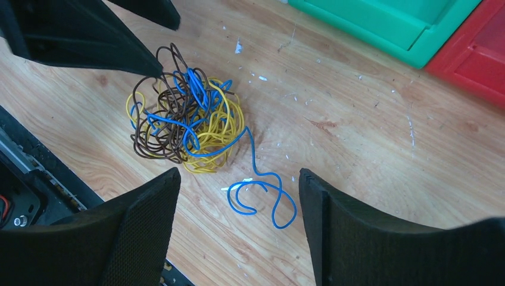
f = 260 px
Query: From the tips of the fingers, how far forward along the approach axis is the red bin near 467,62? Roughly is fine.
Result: 7 centimetres.
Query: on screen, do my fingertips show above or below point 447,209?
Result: Above.
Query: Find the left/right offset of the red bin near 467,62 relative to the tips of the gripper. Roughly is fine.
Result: Right by 15 centimetres.
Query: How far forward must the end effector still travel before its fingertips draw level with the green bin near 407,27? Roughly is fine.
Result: 9 centimetres.
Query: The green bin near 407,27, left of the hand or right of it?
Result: Right.
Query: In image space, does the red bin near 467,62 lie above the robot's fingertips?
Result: Yes.
